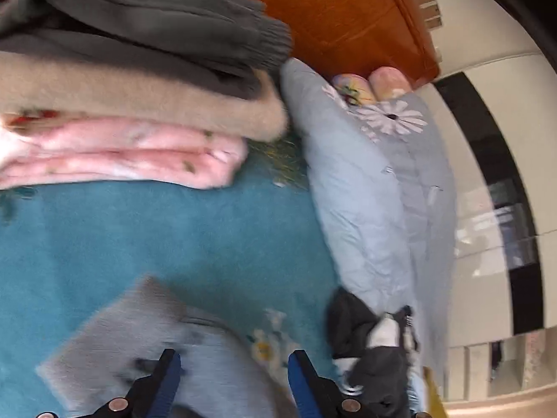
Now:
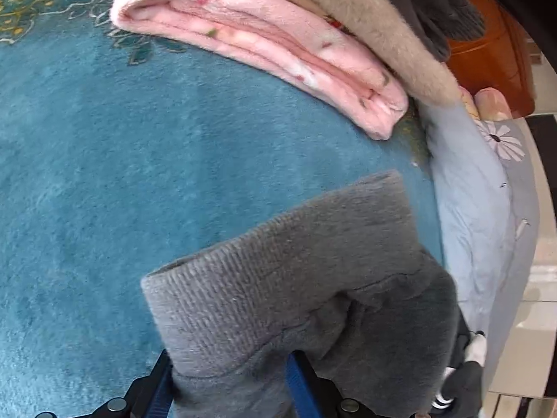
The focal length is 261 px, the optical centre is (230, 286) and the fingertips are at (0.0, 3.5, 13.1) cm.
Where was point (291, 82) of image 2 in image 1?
[120, 179]
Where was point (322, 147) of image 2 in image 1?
[154, 225]
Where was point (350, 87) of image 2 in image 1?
[176, 158]
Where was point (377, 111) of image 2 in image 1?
[210, 164]
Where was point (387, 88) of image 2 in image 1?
[213, 141]
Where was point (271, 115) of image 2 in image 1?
[104, 222]
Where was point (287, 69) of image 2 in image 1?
[112, 174]
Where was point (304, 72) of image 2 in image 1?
[124, 171]
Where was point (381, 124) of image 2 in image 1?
[214, 177]
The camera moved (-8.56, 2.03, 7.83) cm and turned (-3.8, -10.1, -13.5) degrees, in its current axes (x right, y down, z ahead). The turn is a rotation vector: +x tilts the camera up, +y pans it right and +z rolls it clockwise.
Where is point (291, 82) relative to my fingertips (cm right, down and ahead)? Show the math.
In image 1: (120, 179)
Lens distortion: too large to triangulate
Depth by eye: about 15.1 cm
Right of the camera: about 4.7 cm
Down from the camera: about -15.8 cm
Offset = (right, down, depth) - fingertips = (4.7, -15.8, 15.1) - (0.0, 3.5, 13.1) = (4.7, -19.3, 2.0) cm
Between the fingers? no
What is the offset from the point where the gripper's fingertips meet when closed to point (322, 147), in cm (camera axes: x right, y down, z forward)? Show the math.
In image 1: (154, 225)
Lens distortion: too large to triangulate
Depth by eye: about 16.9 cm
Right of the camera: about 7.0 cm
Down from the camera: about -10.6 cm
Offset = (right, down, depth) - fingertips = (7.0, -10.6, 16.9) - (0.0, 3.5, 13.1) = (7.0, -14.1, 3.8) cm
Between the fingers? no
